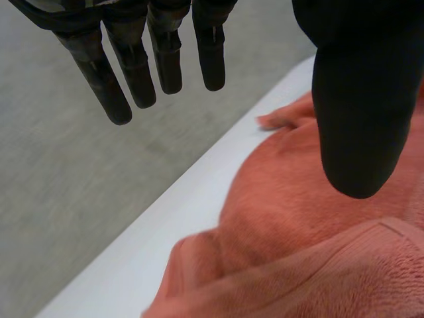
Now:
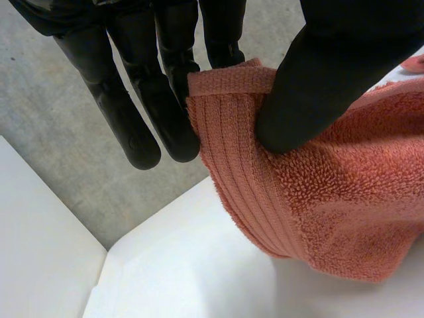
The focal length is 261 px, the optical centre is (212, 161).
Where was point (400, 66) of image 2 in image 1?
[261, 122]
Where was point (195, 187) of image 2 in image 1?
[85, 270]
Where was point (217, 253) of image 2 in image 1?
out of view
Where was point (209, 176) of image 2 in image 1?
[100, 254]
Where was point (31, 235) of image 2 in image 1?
out of view
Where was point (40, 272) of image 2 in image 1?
out of view
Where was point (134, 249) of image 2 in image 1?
out of view
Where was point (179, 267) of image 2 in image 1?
out of view
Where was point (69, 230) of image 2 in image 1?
out of view
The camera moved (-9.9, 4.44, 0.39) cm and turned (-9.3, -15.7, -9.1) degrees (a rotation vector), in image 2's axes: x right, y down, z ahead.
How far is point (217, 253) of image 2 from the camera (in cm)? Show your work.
Same point in image 1: out of view, so can't triangulate
Estimated depth ~ 36.7 cm
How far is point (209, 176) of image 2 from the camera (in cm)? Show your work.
Same point in image 1: (100, 254)
Lens distortion: small
With the camera's turn undone = (100, 254) rotated by (9.3, 15.7, 9.1) degrees = (172, 192)
Shift in x = 172 - 209 = -37 px
Pixels from centre = 172 - 212 = -40 px
Depth = (focal length * move right - pixels from centre * move ahead) / shift = (261 * (-9.9) - (-40) * 0.39) / (-37) = (-2583.9 - (-15.6)) / (-37) = -2568.3 / (-37) = 69.4 cm
